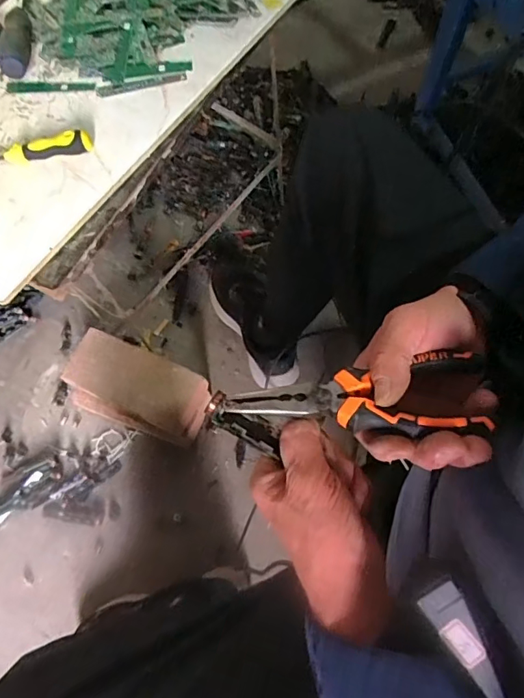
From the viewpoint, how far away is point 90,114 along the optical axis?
1.642 feet

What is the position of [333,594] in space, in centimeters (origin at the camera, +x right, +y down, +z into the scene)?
(3.9, 13.1, 25.7)

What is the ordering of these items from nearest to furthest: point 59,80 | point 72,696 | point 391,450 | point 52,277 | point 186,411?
point 391,450 → point 72,696 → point 52,277 → point 59,80 → point 186,411

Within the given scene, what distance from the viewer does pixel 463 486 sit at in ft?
0.96

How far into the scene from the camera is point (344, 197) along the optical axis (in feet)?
1.50

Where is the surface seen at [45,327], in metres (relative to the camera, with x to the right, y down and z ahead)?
(-0.395, -0.041, 0.906)

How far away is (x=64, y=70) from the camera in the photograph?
1.720 feet

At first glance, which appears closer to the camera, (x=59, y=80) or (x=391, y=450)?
(x=391, y=450)

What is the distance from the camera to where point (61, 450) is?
836 millimetres

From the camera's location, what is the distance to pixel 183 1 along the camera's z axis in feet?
1.70

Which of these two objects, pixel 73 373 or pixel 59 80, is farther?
pixel 73 373

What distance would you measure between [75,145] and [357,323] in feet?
1.10

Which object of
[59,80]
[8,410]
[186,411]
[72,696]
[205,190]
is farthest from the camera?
[205,190]

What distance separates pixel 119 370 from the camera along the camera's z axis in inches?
30.90

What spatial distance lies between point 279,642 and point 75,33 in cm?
62.1

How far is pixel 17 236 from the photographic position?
46.6 cm

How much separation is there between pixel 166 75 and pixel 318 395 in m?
0.42

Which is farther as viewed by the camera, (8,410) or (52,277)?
(8,410)

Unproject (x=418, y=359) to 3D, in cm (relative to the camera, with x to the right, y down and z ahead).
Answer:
(10.0, 0.6, 29.6)

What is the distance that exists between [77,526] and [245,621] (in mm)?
515

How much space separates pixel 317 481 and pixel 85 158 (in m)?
0.40

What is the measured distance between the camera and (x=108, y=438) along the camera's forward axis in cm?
84.1

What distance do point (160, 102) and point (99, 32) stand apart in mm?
107
